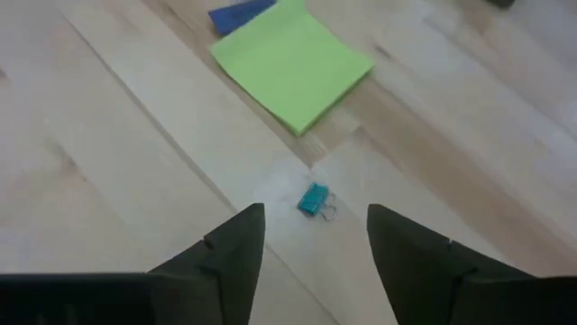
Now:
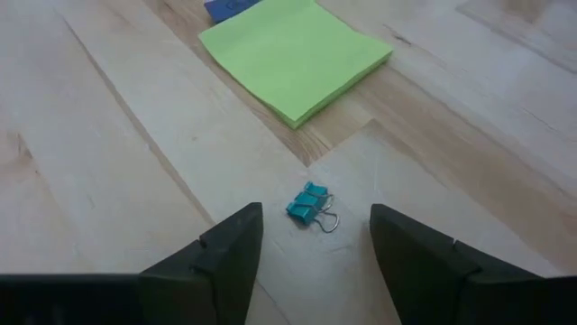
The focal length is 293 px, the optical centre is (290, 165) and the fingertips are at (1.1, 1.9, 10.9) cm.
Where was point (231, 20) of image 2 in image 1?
[236, 32]
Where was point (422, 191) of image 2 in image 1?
[398, 188]
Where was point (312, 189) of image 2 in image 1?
[317, 189]
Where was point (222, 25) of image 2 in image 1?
[229, 38]
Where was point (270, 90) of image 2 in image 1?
[277, 102]
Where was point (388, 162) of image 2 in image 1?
[371, 164]
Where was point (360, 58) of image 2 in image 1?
[348, 72]
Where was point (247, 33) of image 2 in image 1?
[251, 47]
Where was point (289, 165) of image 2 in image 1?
[295, 167]
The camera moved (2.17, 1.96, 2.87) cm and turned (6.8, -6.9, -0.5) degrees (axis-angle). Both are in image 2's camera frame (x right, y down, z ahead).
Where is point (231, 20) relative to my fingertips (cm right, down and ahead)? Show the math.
Match in image 1: (236, 32)
Lens distortion: small
Corrected for the turn = (236, 32) rotated by (-6.8, 6.9, 0.5) degrees = (274, 73)
Parallax in y = 73 - 20 = 53 px
Pixels from centre = 73 - 165 = -92 px
Depth = (focal length · move down - pixels from centre · move ahead) / parallax = (293 · 1.96 - (-92) · 2.87) / 53 = (574.28 - (-264.04)) / 53 = 838.32 / 53 = 15.8 cm
Right of the camera = (x - centre x) · depth / focal length = (231 - 290) · 15.8 / 293 = -3.2 cm
Down from the camera = (y - centre y) · depth / focal length = (20 - 165) · 15.8 / 293 = -7.8 cm
Offset = (right, down, depth) - fingertips = (-3.2, -7.8, 15.8) - (1.1, 1.9, 10.9) = (-4.3, -9.7, 4.9) cm
Between the fingers? no
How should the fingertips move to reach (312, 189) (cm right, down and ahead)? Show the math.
Match in image 1: (317, 189)
Lens distortion: small
Corrected for the turn = (317, 189) rotated by (-6.8, 6.9, 0.5) degrees = (354, 226)
Parallax in x = 354 - 312 = 42 px
Pixels from centre = 354 - 290 = 64 px
Depth = (focal length · move right - pixels from centre · move ahead) / parallax = (293 · 2.17 - 64 · 2.87) / 42 = (635.81 - 183.68) / 42 = 452.13 / 42 = 10.8 cm
Right of the camera = (x - centre x) · depth / focal length = (312 - 290) · 10.8 / 293 = 0.8 cm
Down from the camera = (y - centre y) · depth / focal length = (189 - 165) · 10.8 / 293 = 0.9 cm
Offset = (right, down, depth) - fingertips = (0.8, 0.9, 10.8) - (1.1, 1.9, 10.9) = (-0.3, -1.0, -0.1) cm
Between the fingers? yes
